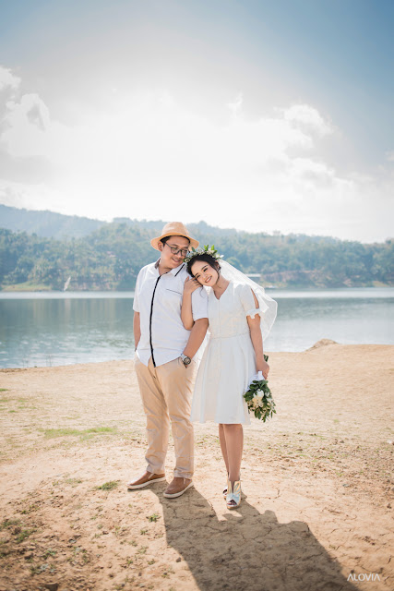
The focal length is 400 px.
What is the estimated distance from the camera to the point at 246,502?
10.4 feet

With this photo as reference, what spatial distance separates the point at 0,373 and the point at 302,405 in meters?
8.35

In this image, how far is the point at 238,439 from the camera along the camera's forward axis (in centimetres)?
312

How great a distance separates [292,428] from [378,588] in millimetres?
3757

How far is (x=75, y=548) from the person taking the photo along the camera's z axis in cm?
263

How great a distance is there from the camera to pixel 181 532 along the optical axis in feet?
9.16

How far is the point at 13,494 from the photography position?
11.1 feet

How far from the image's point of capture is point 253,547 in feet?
8.52

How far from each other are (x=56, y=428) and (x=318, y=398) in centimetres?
511

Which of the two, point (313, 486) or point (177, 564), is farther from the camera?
point (313, 486)

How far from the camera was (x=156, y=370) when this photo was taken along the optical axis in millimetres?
3291

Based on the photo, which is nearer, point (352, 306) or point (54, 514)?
point (54, 514)

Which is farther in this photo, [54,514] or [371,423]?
[371,423]

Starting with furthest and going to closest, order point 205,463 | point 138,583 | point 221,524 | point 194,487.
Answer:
point 205,463, point 194,487, point 221,524, point 138,583

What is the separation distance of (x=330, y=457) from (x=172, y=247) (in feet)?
9.86

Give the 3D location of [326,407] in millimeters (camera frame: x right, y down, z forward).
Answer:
(2375, 2061, 7434)

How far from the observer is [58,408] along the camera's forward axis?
7.17 meters

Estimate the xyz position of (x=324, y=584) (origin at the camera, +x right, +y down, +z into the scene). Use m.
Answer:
(0.71, 1.61, 2.25)

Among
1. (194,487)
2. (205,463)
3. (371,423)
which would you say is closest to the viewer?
(194,487)

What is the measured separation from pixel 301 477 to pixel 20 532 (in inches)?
94.5

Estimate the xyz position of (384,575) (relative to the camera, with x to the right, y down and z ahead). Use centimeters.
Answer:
(107, 159, 230)

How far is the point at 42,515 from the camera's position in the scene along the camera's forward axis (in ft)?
9.87

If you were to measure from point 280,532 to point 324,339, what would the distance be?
14.6m
